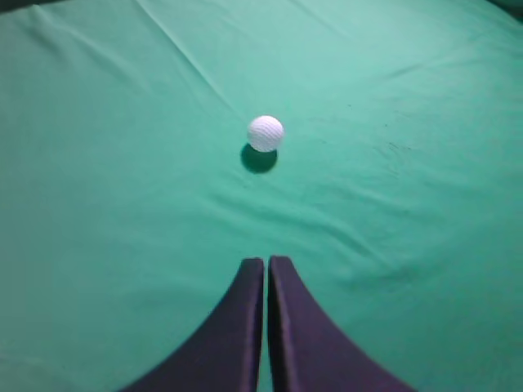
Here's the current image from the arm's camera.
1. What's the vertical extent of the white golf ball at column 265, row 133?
It stands 4.3 cm high.
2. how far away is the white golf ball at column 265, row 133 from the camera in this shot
I'd say 41.7 cm.
